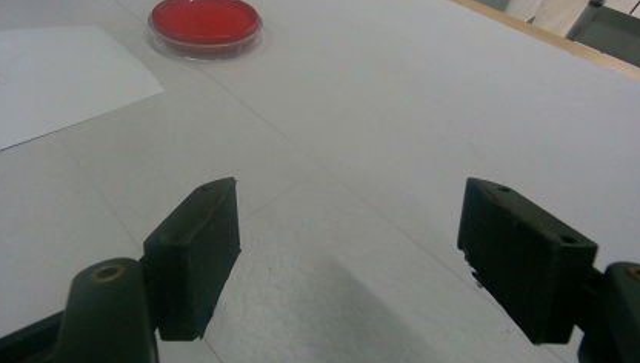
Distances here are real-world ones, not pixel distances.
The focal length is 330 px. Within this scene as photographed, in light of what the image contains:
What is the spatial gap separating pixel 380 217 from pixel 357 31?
0.195 meters

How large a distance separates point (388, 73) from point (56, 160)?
21.2cm

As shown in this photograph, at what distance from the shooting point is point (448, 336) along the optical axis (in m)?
0.127

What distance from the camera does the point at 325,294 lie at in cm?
13.2

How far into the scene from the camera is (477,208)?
0.092m

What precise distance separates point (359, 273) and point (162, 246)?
92 mm

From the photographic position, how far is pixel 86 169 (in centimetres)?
15.6

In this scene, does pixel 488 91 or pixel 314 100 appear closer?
pixel 314 100

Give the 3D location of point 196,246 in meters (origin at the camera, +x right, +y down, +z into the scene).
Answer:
(-0.026, 0.014, 0.069)

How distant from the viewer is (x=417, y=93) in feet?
0.778

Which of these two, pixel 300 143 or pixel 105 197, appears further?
pixel 300 143

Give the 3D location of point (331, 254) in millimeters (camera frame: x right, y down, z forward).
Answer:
(5, 32, 144)

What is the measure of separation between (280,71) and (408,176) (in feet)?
0.384

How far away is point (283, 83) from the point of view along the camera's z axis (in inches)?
8.77

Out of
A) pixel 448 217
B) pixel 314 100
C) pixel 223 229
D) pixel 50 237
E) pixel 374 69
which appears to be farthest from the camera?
pixel 374 69

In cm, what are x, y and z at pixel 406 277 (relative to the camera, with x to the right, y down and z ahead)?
(3.7, 4.1, 14.1)

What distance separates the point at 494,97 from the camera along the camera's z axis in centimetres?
24.6

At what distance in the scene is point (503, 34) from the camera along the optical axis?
1.070 feet

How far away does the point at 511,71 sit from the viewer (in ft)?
0.912

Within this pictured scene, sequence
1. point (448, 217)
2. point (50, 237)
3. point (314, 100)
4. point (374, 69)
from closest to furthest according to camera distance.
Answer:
point (50, 237), point (448, 217), point (314, 100), point (374, 69)

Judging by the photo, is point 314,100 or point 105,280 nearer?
point 105,280

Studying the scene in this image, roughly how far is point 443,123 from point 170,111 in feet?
0.552

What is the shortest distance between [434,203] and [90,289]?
0.491ft
